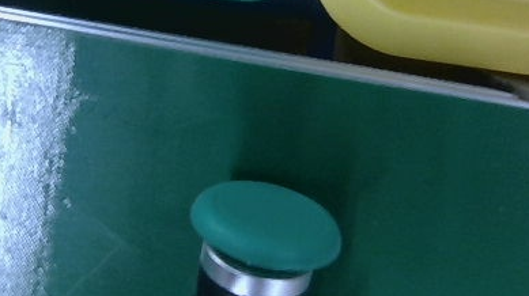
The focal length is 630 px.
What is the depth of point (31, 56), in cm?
17.3
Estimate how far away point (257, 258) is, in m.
0.157
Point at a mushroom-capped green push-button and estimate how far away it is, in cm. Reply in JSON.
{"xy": [267, 226], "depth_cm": 16.3}
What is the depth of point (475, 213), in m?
0.177
